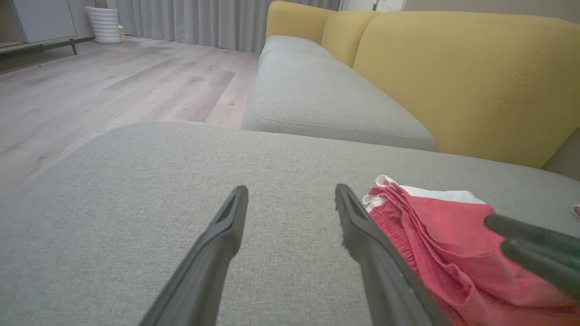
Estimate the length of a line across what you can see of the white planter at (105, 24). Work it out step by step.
Real span ≈ 28.7 cm
Endpoints: (92, 26), (118, 23)
Span in pixels = sqrt((118 - 92)^2 + (26 - 23)^2) = 26 px
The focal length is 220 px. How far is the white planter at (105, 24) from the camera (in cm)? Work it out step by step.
Depth = focal length * real span / span in pixels = 220 * 28.7 / 26 = 242.8 cm
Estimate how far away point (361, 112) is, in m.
0.632
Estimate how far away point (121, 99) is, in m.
1.307
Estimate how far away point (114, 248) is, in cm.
18.5
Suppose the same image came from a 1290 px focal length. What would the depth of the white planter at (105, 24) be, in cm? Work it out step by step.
Depth = focal length * real span / span in pixels = 1290 * 28.7 / 26 = 1424.0 cm
